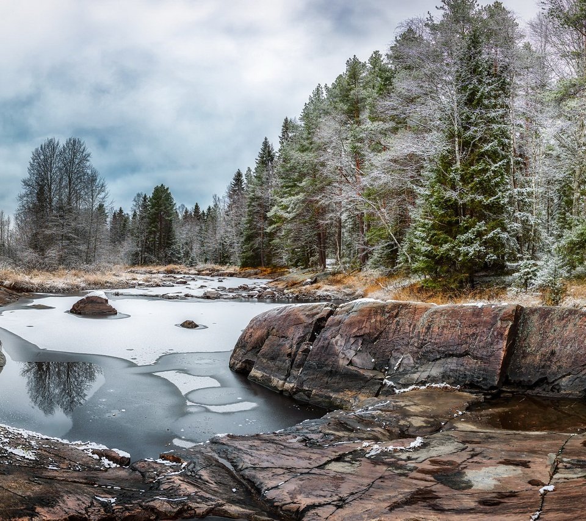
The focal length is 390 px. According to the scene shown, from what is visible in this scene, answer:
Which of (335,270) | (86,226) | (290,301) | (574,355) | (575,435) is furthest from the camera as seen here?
(86,226)

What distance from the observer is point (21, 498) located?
9.21ft

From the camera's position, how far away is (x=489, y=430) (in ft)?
14.5

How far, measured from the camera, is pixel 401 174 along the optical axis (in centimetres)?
1681

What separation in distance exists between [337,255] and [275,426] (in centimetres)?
2416

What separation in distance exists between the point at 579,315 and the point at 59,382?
9.33 meters

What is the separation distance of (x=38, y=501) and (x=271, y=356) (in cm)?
559

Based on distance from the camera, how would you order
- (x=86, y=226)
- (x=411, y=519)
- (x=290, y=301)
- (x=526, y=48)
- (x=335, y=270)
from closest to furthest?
(x=411, y=519)
(x=526, y=48)
(x=290, y=301)
(x=335, y=270)
(x=86, y=226)

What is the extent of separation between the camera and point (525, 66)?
14461mm

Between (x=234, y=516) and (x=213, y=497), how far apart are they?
0.32 m

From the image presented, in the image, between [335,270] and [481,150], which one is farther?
[335,270]

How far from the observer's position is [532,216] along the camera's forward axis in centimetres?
1252

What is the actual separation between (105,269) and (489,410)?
111 ft

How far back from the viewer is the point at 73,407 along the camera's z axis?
20.5ft

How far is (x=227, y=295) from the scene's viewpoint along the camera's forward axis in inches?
913

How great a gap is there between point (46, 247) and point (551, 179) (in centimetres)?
3362

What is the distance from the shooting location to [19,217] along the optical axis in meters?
40.3

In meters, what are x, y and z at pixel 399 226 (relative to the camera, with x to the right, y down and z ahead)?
(5.38, -1.74, 19.53)

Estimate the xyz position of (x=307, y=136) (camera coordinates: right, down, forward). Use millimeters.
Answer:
(1179, -9797, 30516)

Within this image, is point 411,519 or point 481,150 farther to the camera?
point 481,150

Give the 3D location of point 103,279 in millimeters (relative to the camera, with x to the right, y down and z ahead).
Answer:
(-14420, 1416, 29438)

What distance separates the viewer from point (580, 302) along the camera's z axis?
8.73m

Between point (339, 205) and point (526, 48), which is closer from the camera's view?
point (526, 48)
